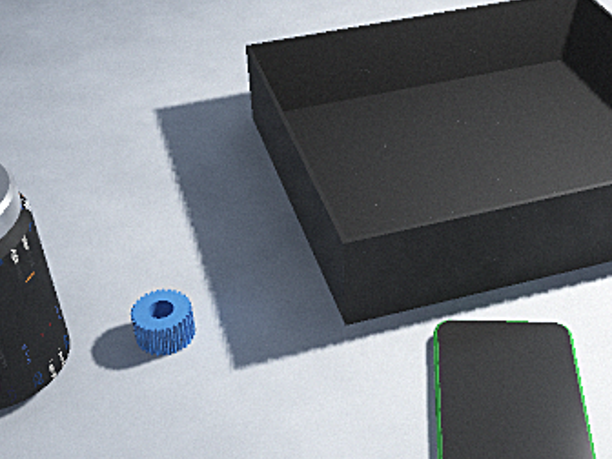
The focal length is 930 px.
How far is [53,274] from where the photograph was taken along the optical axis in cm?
55.7

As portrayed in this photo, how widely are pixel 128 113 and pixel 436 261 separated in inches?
11.57

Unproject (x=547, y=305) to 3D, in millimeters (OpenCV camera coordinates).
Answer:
(135, 42, 517)

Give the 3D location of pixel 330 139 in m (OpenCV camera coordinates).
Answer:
(0.017, -0.063, 0.648)

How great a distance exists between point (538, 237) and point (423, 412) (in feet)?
0.40

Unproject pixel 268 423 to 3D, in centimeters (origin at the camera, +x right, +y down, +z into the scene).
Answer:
(-1.8, 9.6, 46.2)

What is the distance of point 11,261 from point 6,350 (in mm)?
48

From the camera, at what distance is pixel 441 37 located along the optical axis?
2.219ft

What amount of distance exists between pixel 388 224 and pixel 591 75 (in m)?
0.23

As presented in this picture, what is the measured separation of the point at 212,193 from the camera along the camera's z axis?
2.004ft

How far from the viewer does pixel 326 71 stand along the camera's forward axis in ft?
2.19

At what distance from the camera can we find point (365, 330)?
50.9 centimetres

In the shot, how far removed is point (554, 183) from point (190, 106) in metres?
0.27

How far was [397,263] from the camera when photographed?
0.49 meters

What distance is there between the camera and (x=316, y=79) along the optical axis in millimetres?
669

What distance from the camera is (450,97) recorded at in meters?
0.68

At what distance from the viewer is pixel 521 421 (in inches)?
17.51
